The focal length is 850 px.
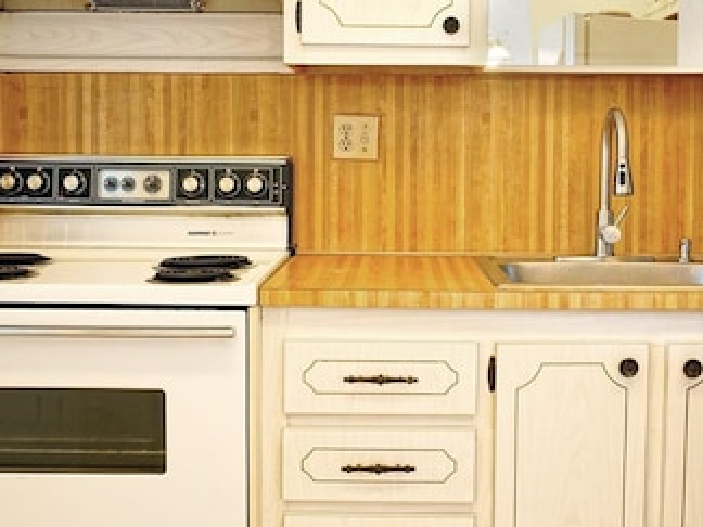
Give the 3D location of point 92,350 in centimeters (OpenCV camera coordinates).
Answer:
(-48, 16, 167)

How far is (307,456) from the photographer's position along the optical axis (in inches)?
66.5

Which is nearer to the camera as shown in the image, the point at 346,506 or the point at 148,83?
the point at 346,506

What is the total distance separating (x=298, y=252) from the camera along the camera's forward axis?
2.21 metres

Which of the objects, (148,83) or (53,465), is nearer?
(53,465)

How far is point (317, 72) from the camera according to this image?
2.13 m

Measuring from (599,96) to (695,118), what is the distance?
258 mm

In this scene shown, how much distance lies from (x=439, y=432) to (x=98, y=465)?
0.65 meters

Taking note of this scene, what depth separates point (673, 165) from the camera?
216 centimetres

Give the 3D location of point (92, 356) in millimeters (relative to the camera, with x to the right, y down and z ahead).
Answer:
(-485, 172, 1669)

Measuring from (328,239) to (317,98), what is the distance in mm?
366

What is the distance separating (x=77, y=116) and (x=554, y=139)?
123 cm

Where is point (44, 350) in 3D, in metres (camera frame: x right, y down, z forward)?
(-0.57, 0.16, 1.67)

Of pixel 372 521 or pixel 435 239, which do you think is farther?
pixel 435 239

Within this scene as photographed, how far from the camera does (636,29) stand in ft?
6.63

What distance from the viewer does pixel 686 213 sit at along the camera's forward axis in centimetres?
217

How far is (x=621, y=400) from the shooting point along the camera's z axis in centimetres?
163

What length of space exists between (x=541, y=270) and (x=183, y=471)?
3.23 ft

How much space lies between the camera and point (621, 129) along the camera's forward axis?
6.56 feet

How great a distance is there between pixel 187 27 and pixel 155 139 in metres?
0.30

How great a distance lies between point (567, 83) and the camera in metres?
2.13
